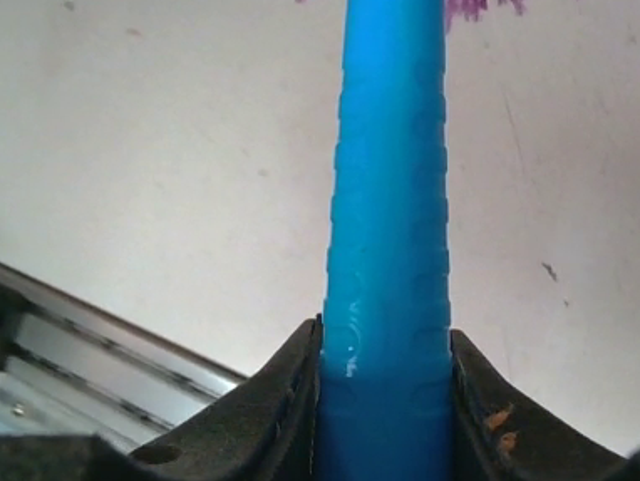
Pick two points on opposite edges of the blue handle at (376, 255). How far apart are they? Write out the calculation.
True span ≈ 2.0 cm
Opposite edges: (329, 255), (446, 255)
Apparent span = 446 - 329 = 117 px
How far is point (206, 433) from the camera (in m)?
0.085
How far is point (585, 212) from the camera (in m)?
0.334
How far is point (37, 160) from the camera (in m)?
0.451
